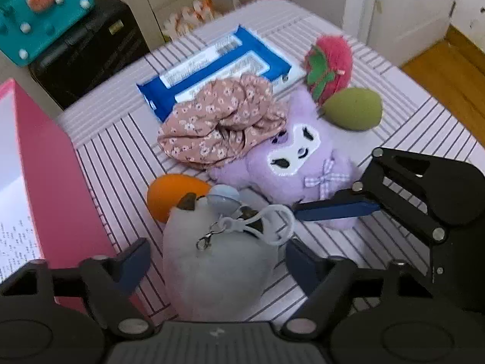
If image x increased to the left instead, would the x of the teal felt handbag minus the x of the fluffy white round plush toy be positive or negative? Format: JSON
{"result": "positive"}

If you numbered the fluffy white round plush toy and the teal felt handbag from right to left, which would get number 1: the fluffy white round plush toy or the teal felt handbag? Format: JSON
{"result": "the fluffy white round plush toy"}

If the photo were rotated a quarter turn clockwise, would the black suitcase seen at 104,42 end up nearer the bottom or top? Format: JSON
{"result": "top"}

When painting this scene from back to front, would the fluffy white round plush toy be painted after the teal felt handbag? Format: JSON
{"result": "yes"}

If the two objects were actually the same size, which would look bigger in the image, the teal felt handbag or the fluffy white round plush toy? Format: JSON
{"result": "the fluffy white round plush toy"}

